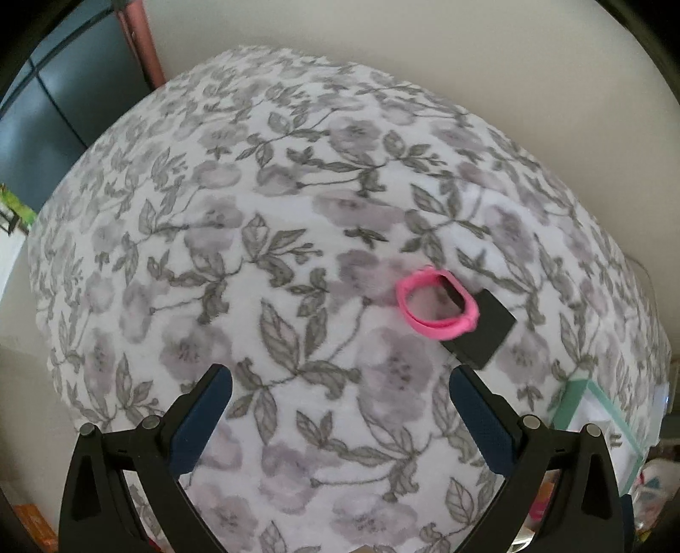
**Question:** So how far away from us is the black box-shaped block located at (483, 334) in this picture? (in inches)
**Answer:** around 6.8in

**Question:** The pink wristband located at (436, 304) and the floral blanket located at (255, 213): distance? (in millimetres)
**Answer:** around 177mm

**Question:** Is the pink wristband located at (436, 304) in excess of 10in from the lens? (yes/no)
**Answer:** no

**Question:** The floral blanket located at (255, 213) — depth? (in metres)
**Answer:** around 0.223m

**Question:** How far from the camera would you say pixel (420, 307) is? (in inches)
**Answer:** around 8.1in

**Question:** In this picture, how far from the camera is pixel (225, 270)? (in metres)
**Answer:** around 0.211m

